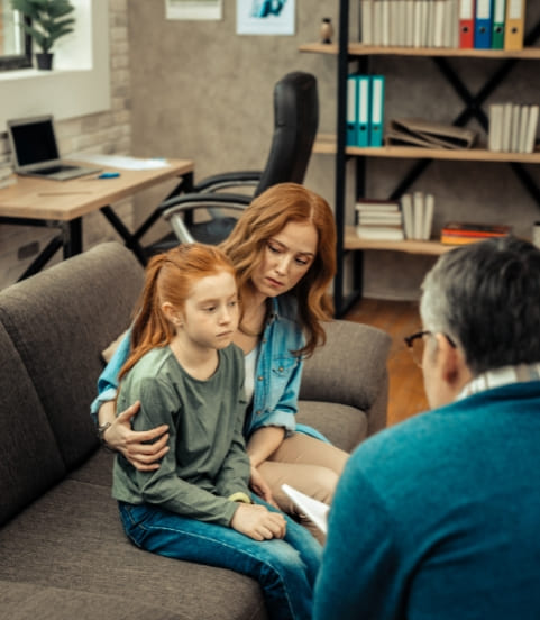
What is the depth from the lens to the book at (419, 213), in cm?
450.0
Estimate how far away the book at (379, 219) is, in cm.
456.6
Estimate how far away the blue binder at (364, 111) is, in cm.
437.5
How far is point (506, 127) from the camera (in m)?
4.24
